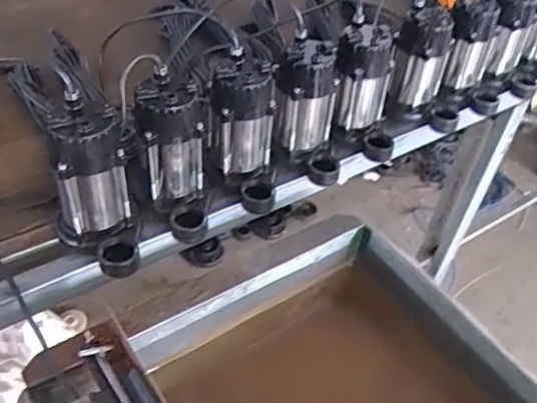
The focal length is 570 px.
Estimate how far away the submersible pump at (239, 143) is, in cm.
87.5
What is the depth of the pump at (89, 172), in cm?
76.1
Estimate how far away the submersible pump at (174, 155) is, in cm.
80.9
